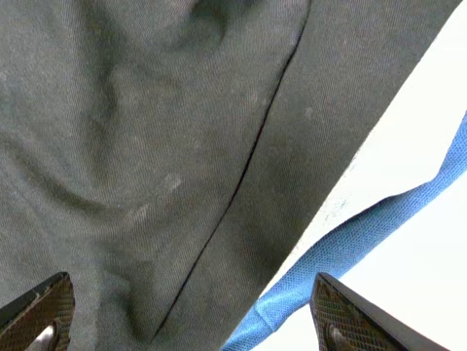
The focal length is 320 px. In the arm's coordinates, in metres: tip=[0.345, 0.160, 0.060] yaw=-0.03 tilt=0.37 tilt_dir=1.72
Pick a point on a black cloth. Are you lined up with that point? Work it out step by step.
Black cloth: at (124, 136)
Where the gripper would land: (197, 257)
Offset right in the image: about -0.027 m
Offset up in the image: about 0.045 m
Image right, in the arm's axes = (cos(yaw), sin(yaw)) = (cos(-0.03), sin(-0.03)) = (1.000, -0.030)
Image up, in the arm's axes = (-sin(yaw), cos(yaw)) = (0.030, 1.000)
Move = offset right * image right + offset up * image up = -0.027 * (1.000, -0.030) + 0.045 * (0.030, 1.000) = (-0.026, 0.046) m
New position = tip + move = (0.345, 0.160) + (-0.026, 0.046) = (0.319, 0.206) m
Distance to move = sqrt((-0.026)^2 + 0.046^2) = 0.053 m
Lined up (within 0.02 m)? 0.053 >= 0.02, so no
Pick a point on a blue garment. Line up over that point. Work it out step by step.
Blue garment: at (348, 243)
Where the gripper would land: (197, 257)
Offset right in the image: about 0.064 m
Offset up in the image: about 0.002 m
Image right, in the arm's axes = (cos(yaw), sin(yaw)) = (cos(-0.03), sin(-0.03)) = (1.000, -0.030)
Image up, in the arm's axes = (-sin(yaw), cos(yaw)) = (0.030, 1.000)
Move = offset right * image right + offset up * image up = 0.064 * (1.000, -0.030) + 0.002 * (0.030, 1.000) = (0.064, 0.000) m
New position = tip + move = (0.345, 0.160) + (0.064, 0.000) = (0.409, 0.160) m
Distance to move = sqrt(0.064^2 + 0.000^2) = 0.064 m
Lined up already (within 0.02 m)? 0.064 >= 0.02, so no
